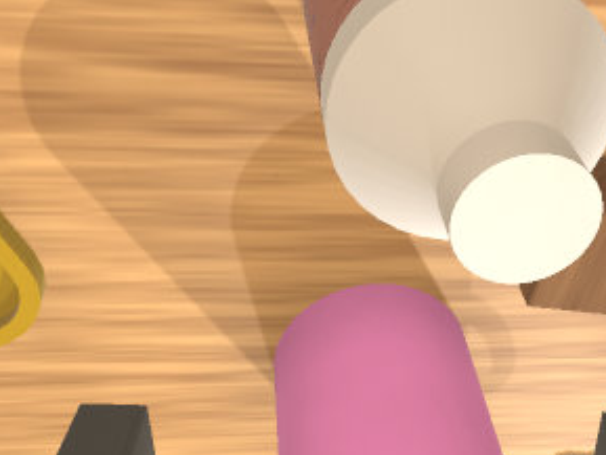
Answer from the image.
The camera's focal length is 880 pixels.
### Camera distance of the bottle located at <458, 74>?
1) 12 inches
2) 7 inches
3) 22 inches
2)

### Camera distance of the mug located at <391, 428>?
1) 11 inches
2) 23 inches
1)

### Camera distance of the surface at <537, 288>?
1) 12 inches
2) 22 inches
1)

